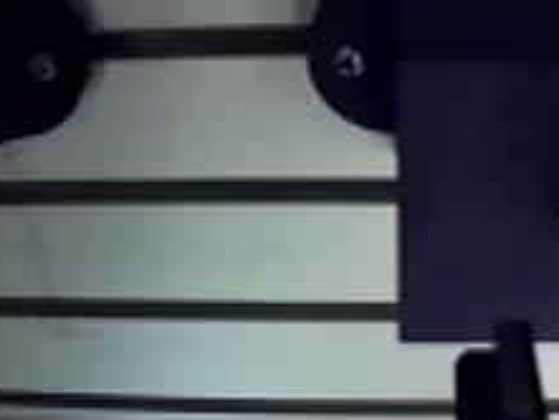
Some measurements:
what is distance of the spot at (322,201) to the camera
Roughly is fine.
~11 inches
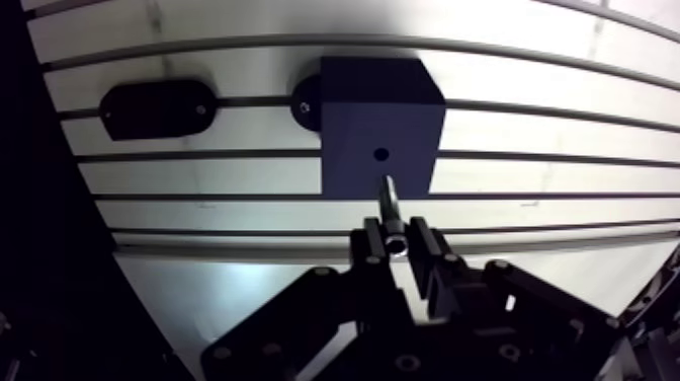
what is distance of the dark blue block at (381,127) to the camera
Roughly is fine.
~9 inches
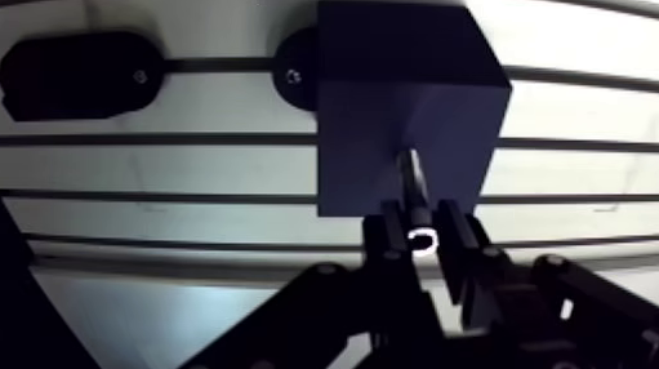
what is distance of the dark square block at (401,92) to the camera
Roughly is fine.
~7 inches
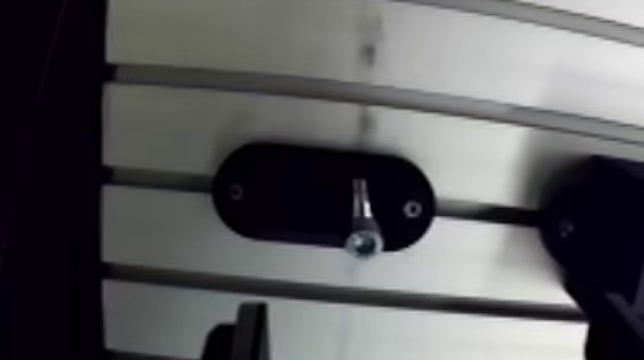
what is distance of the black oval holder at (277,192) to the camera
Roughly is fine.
~12 inches
